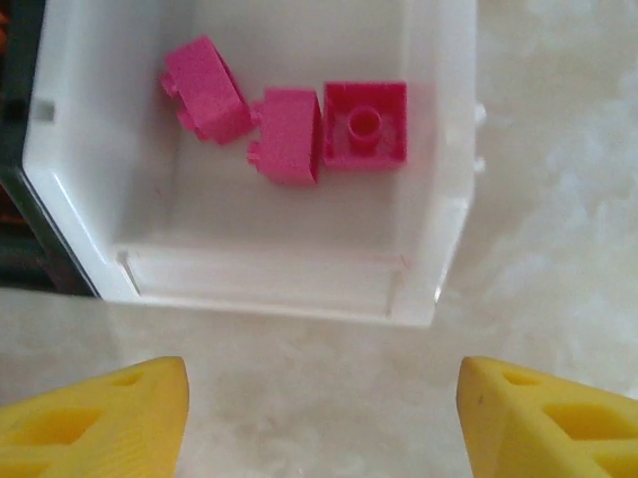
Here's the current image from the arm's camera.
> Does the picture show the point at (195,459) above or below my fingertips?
Below
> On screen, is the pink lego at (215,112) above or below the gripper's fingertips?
Above
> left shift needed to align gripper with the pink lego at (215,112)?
Yes
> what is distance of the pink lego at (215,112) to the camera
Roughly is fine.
16 cm
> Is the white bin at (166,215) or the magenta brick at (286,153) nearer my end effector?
The magenta brick
